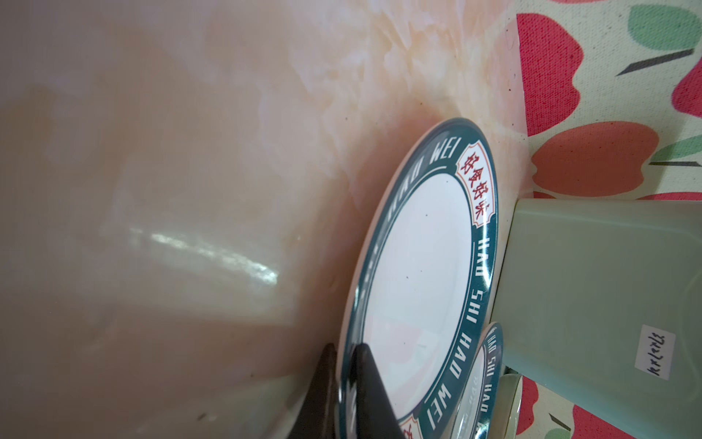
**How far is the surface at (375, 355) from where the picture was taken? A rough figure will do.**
11 cm

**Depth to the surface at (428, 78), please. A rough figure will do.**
13 cm

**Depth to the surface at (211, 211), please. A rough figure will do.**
6 cm

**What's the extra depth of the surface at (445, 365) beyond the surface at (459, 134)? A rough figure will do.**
6 cm

